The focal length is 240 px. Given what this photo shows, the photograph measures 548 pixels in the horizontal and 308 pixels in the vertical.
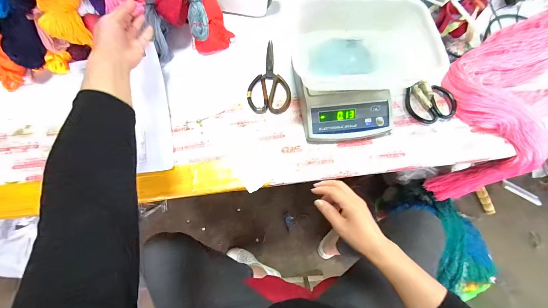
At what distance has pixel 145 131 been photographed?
50.3cm

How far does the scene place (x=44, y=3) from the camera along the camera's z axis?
1.435 feet

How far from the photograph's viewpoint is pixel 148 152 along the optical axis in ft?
1.611

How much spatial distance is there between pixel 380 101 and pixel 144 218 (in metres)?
1.041

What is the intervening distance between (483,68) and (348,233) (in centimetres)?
52.5

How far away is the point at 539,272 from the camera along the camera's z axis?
3.834 feet

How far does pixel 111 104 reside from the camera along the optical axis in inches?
13.28

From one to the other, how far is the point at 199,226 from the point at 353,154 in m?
0.815

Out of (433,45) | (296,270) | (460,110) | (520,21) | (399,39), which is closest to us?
(433,45)

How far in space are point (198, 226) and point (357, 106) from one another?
873 millimetres

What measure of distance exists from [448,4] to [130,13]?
69.8 centimetres

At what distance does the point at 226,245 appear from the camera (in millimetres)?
1040

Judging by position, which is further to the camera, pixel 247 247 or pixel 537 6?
pixel 247 247

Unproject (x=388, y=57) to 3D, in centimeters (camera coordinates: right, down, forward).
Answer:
(25.6, -21.6, 53.0)

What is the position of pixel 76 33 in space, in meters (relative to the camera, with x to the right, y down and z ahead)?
(-0.396, -0.243, 0.476)

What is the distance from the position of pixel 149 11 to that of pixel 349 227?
593 mm

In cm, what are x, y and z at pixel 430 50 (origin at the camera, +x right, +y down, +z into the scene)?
(29.8, -19.8, 45.3)

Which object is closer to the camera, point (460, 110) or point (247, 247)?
point (460, 110)

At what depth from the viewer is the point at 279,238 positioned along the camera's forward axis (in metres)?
1.049

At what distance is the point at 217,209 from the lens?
1073 mm

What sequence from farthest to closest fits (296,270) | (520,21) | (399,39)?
(296,270) → (520,21) → (399,39)

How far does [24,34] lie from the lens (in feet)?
1.637

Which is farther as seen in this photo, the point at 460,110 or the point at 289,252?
the point at 289,252
